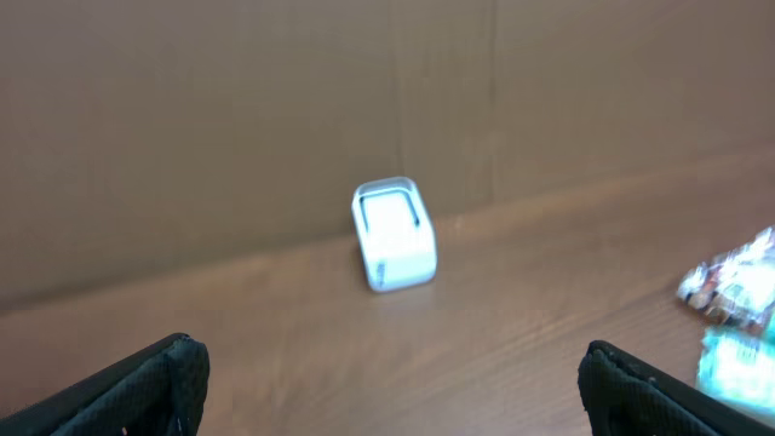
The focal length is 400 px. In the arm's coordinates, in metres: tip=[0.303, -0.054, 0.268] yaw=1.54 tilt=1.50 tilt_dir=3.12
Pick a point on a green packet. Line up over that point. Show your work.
Green packet: pixel (735, 369)
Spot straight below the gripper: below the picture
Offset right in the picture: about 0.281 m
Offset up in the picture: about 0.165 m
Picture right, in the arm's axes = (cos(yaw), sin(yaw)) = (cos(1.54), sin(1.54)) = (0.031, 1.000)
Picture up, in the arm's axes = (-sin(yaw), cos(yaw)) = (-1.000, 0.031)
Move = offset right * picture right + offset up * picture up = 0.281 * (0.031, 1.000) + 0.165 * (-1.000, 0.031) = (-0.156, 0.286) m
Goal = tip + move = (0.303, -0.054) + (-0.156, 0.286) = (0.147, 0.232) m
Length of the move = sqrt((-0.156)^2 + 0.286^2) = 0.326 m
Lined up to begin with (within 0.02 m)? 0.326 >= 0.02, so no
